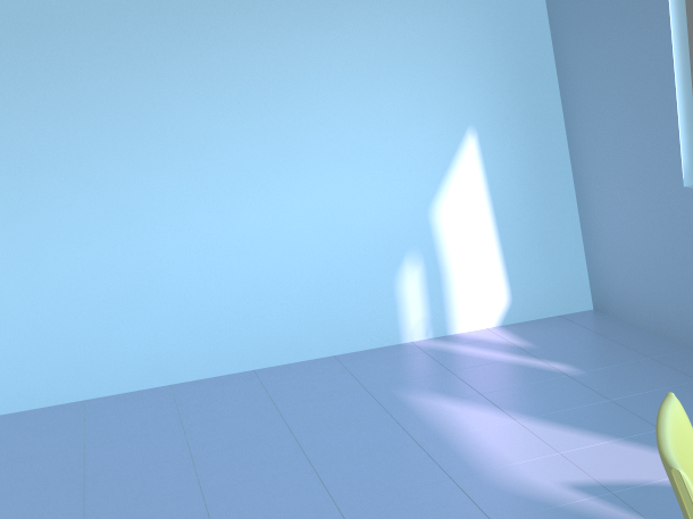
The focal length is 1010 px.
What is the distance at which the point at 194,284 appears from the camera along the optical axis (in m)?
4.71

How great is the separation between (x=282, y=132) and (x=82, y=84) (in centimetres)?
93

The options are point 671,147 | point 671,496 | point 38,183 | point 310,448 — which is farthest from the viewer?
point 38,183

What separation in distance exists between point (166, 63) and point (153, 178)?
1.76 ft

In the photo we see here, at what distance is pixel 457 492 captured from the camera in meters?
3.23

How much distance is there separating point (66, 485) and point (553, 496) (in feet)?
5.72

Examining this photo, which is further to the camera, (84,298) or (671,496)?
(84,298)

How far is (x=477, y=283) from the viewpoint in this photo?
4.98 meters

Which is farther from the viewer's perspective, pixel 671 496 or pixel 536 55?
pixel 536 55

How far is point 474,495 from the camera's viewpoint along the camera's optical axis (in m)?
3.19

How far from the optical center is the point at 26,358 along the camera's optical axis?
4620mm

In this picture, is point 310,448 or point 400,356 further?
point 400,356

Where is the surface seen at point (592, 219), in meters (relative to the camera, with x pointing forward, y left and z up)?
(4.97, -1.22, 0.20)

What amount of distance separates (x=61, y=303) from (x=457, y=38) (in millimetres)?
2268

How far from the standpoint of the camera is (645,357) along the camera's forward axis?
169 inches

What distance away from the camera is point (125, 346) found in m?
4.70

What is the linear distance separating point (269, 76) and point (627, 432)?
7.61 feet

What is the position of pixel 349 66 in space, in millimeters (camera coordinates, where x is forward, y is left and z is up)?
(4809, -14, 931)

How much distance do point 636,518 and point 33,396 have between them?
2844 millimetres

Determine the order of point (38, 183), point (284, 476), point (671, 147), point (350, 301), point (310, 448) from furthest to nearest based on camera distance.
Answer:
point (350, 301)
point (38, 183)
point (671, 147)
point (310, 448)
point (284, 476)

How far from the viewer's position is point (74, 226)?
456 centimetres

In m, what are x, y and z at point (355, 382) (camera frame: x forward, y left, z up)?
(4.46, -0.04, -0.53)

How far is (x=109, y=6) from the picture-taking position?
4.55m
